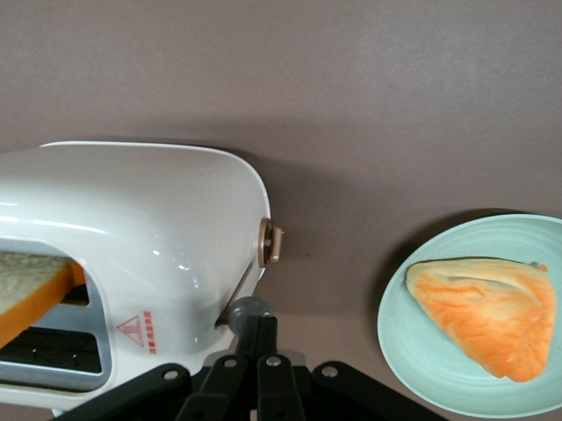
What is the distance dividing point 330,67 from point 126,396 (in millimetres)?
245

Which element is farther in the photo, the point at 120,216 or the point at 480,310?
the point at 480,310

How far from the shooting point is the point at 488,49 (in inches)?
9.46

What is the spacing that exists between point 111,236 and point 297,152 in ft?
0.561

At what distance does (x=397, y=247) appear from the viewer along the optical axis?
296 mm

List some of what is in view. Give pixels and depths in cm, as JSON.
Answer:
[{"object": "red triangle sticker", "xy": [134, 331], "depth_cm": 15.7}, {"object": "grey round button", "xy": [239, 309], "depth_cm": 16.8}, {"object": "tan dial", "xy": [270, 243], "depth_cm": 26.0}]

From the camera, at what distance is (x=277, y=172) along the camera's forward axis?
290 millimetres

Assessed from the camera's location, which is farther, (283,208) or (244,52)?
(283,208)

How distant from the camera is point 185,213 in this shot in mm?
166

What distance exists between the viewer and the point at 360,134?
0.889 feet

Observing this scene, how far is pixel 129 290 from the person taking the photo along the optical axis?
0.150 m

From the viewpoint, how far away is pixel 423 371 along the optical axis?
0.318 m

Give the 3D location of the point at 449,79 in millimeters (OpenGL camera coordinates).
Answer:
(122, 98, -250)

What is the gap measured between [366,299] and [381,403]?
237 mm

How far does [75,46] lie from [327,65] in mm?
210

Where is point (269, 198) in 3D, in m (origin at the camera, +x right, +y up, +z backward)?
(-0.014, 0.011, -0.298)

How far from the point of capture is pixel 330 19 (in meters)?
0.248

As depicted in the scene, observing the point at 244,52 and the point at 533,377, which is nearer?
the point at 244,52
